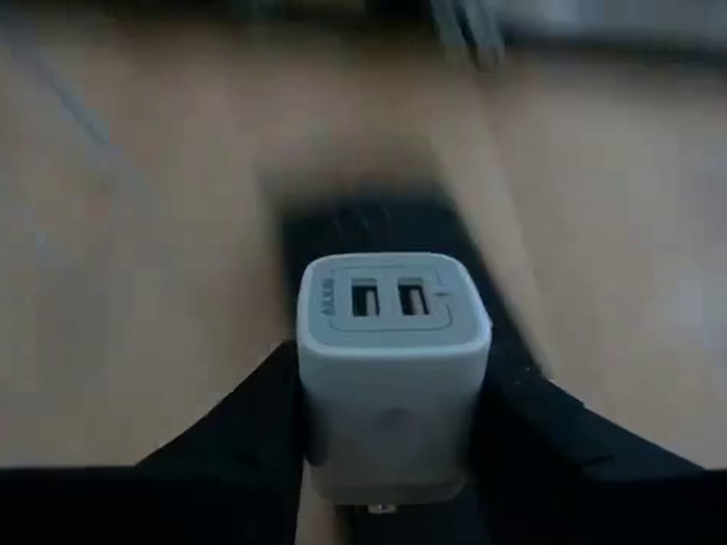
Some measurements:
Measure how far the spot at pixel (587,155) and the small white cube adapter @ (395,375) are from each other. Give it in centimetres. Answer in a sentence.
The spot at pixel (587,155) and the small white cube adapter @ (395,375) are 32.4 centimeters apart.
Measure how far the spot at pixel (468,439) and the spot at pixel (692,454) are from each other. Give it in centimetres. Answer in a sentence.
The spot at pixel (468,439) and the spot at pixel (692,454) are 19.3 centimeters apart.
Measure how far the spot at pixel (73,338) and the spot at pixel (346,324) are from each other. Give it in centimetres. Answer in a sentence.
The spot at pixel (73,338) and the spot at pixel (346,324) are 18.1 centimeters apart.
Measure how far the spot at pixel (627,81) and the spot at pixel (605,263) are from each other. Give it in centimetres. Answer in a sentence.
The spot at pixel (627,81) and the spot at pixel (605,263) are 21.6 centimeters apart.
Estimate depth: the small white cube adapter @ (395,375). Give it in centimetres. Answer in a sentence.
Along the camera's viewing axis, the small white cube adapter @ (395,375) is 7.9 centimeters out.
From where this photo was taken, how far away is the spot at pixel (692,454), in centimetres? Answer in a sentence.
In camera coordinates, the spot at pixel (692,454) has a depth of 22.5 centimeters.
